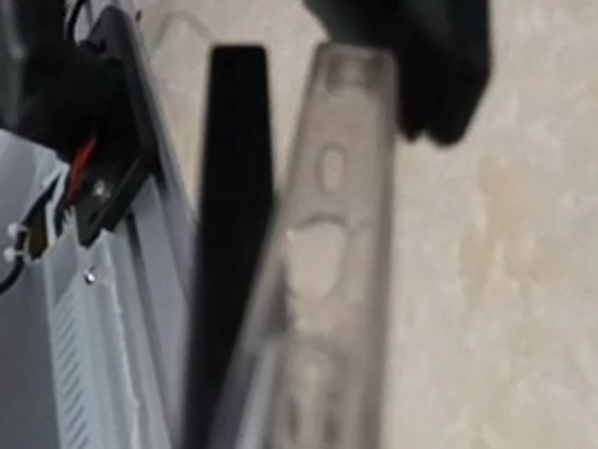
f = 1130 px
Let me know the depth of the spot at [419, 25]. 14.4cm.
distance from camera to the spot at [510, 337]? 30.9cm.
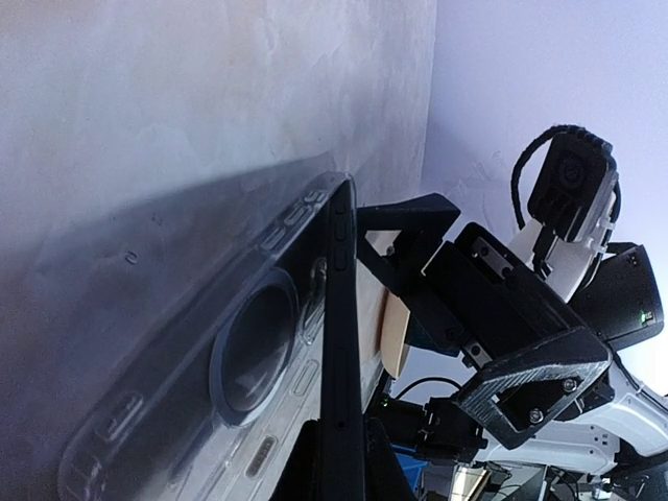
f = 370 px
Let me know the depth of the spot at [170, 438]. 8.1cm.
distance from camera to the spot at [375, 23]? 17.3cm.
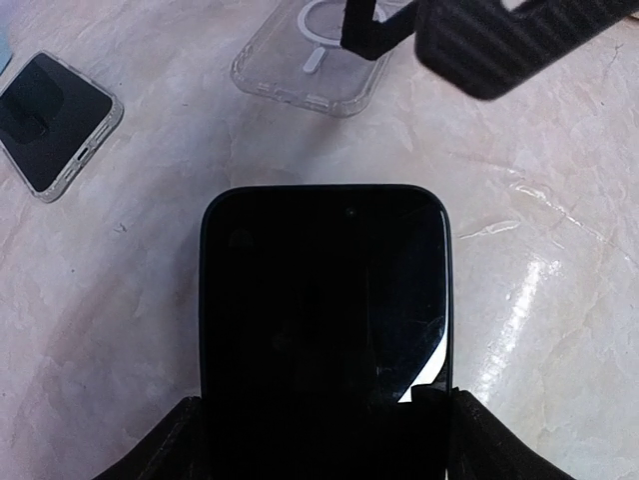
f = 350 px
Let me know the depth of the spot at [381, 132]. 16.0cm.
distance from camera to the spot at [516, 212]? 14.4cm.
